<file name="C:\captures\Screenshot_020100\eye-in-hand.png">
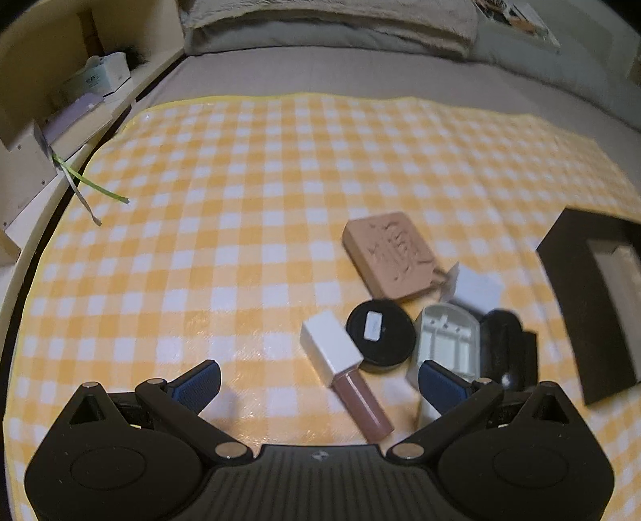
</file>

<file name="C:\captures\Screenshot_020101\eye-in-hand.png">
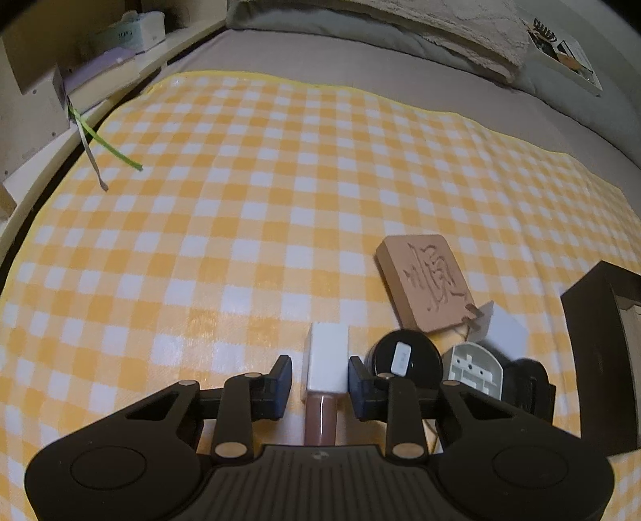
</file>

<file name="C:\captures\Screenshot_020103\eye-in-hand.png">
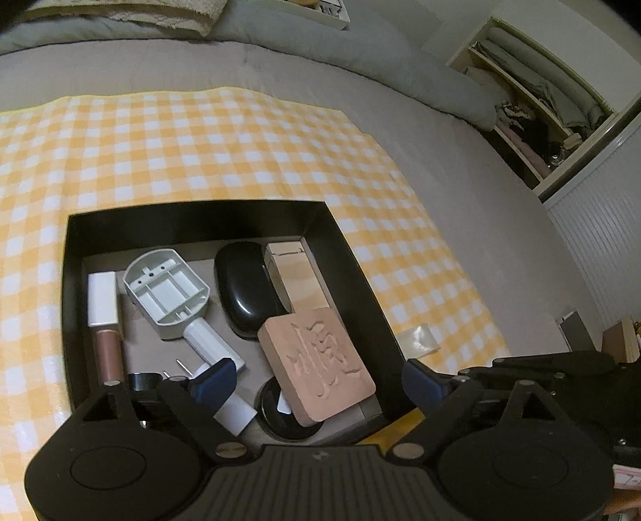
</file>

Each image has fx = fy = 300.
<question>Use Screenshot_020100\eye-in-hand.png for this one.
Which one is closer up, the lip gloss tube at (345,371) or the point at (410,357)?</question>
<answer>the lip gloss tube at (345,371)</answer>
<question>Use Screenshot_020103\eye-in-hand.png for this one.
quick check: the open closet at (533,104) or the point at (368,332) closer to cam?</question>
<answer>the point at (368,332)</answer>
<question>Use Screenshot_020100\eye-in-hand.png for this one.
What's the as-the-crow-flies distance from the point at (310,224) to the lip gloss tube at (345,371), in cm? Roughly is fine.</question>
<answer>14 centimeters</answer>
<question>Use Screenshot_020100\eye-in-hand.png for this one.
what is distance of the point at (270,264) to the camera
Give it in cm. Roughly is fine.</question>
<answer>24 centimeters</answer>
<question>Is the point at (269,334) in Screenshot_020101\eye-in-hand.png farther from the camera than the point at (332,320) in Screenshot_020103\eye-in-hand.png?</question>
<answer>no</answer>
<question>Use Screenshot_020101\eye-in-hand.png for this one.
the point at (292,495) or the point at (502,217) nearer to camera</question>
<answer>the point at (292,495)</answer>
